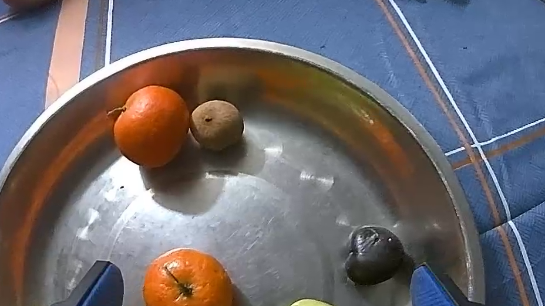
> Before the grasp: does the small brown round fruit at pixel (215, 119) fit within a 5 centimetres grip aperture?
Yes.
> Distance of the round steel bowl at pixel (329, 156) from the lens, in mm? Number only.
180
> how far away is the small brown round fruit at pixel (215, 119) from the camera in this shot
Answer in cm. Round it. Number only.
17
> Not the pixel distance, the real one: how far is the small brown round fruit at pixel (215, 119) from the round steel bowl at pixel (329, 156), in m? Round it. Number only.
0.06
